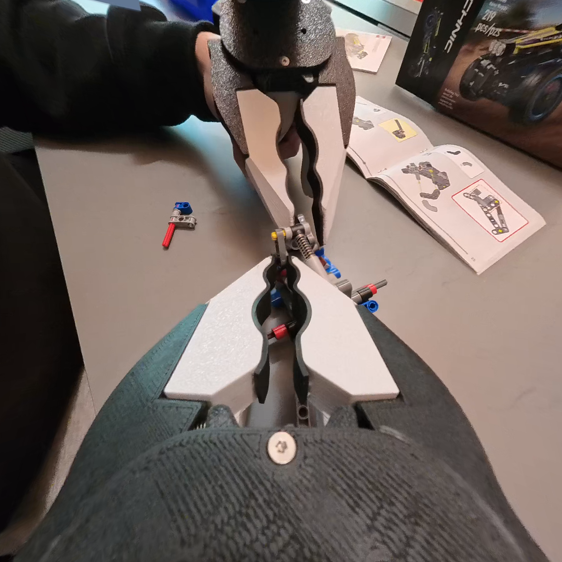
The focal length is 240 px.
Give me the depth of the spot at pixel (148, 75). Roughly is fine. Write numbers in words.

twenty-two centimetres

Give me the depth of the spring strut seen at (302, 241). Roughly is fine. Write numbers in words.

fourteen centimetres

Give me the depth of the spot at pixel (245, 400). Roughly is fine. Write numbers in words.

seven centimetres

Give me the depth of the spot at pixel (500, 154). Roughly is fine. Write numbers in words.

twenty-seven centimetres

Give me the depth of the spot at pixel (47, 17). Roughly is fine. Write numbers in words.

twenty-one centimetres

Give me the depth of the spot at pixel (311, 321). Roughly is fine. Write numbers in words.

nine centimetres

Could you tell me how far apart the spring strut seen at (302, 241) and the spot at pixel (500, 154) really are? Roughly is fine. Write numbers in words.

thirty centimetres

